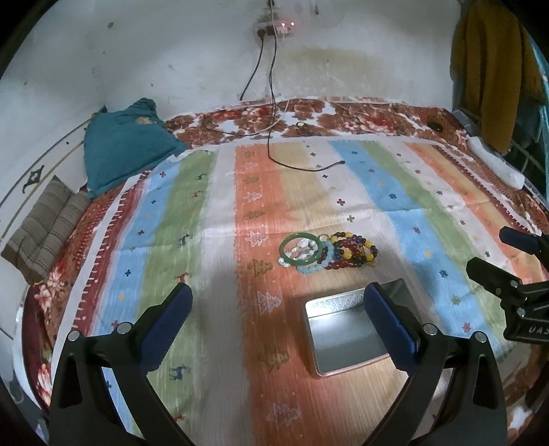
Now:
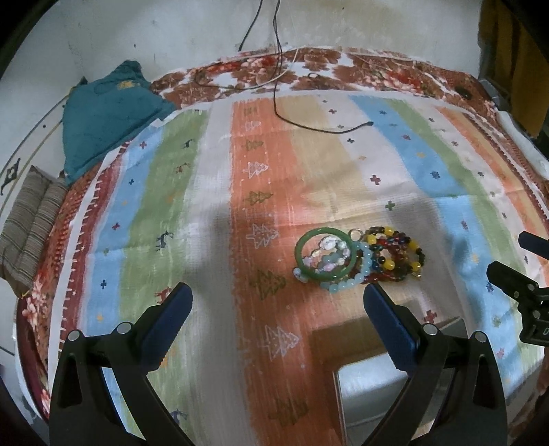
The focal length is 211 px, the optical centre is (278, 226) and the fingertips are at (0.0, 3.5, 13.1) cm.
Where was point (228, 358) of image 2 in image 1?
[230, 312]
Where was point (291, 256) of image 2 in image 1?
[277, 251]
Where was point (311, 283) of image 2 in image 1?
[290, 267]
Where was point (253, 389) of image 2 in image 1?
[247, 335]
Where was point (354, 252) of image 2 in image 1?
[321, 247]
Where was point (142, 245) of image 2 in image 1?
[165, 244]
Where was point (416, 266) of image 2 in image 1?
[370, 257]
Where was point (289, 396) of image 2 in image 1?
[274, 343]
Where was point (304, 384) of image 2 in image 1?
[286, 334]
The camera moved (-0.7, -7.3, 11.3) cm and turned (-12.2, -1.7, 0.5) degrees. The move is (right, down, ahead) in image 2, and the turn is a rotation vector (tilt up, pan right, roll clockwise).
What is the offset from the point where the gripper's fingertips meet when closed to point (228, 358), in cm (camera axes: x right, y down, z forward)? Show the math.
Same point in image 1: (230, 312)
Lens distortion: too large to triangulate
Estimated depth: about 18.7 cm
Right of the camera: about -5.3 cm
Down from the camera: about 13.9 cm
From the fingertips = (right, down, depth) - fingertips = (-5.3, 13.9, 18.7) - (0.0, 3.5, 13.1) = (-5.3, 10.4, 5.6) cm
Between the fingers? no
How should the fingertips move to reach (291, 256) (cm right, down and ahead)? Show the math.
Same point in image 1: (277, 251)
Lens distortion: small
With the camera's turn undone = (277, 251) rotated by (12.2, 1.7, -0.5) degrees = (283, 206)
Shift in y = 206 - 256 = -50 px
Pixels from centre = 206 - 226 = -20 px
Depth = (focal length * move down - pixels from centre * move ahead) / shift = (211 * (-7.3) - (-20) * 11.3) / (-50) = (-1540.3 - (-226)) / (-50) = -1314.3 / (-50) = 26.3 cm
Right of the camera = (x - centre x) * depth / focal length = (291 - 278) * 26.3 / 211 = 1.6 cm
Down from the camera = (y - centre y) * depth / focal length = (256 - 226) * 26.3 / 211 = 3.7 cm
From the fingertips = (right, down, depth) - fingertips = (1.6, 3.7, 26.3) - (0.0, 3.5, 13.1) = (1.6, 0.2, 13.2) cm
Between the fingers? no
